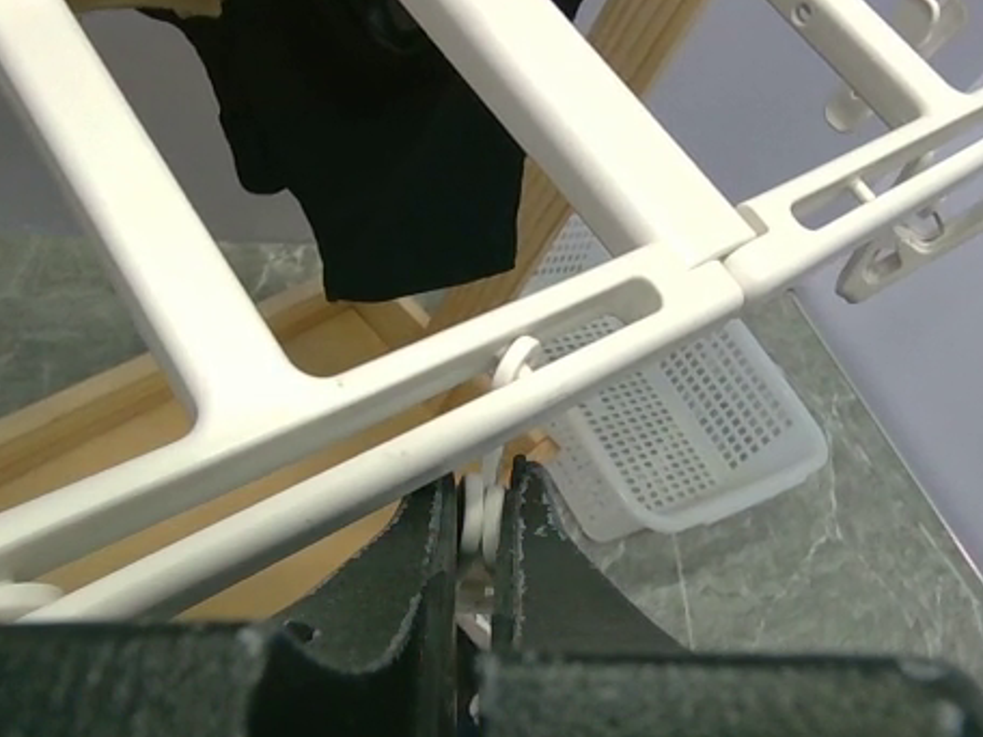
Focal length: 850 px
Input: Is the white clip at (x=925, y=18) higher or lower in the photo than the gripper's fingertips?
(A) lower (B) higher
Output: B
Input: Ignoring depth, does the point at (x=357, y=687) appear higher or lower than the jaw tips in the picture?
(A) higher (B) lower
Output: B
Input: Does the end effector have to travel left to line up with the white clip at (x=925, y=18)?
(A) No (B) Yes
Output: A
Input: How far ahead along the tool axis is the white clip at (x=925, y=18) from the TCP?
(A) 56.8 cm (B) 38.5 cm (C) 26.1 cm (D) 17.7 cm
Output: D
